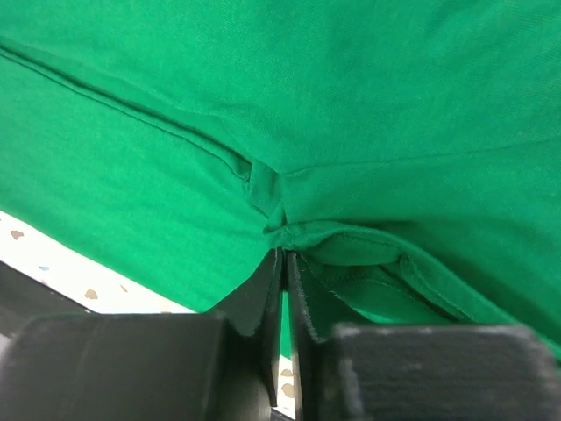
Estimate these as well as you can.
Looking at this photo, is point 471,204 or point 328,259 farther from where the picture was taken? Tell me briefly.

Point 328,259, by depth.

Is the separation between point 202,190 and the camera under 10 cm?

no

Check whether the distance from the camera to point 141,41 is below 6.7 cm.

no

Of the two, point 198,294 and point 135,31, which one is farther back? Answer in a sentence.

My answer is point 198,294.

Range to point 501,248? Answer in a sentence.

It's 13.8 cm away.

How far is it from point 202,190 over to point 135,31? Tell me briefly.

About 7.6 cm apart.

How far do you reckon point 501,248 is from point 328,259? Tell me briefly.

About 7.1 cm.

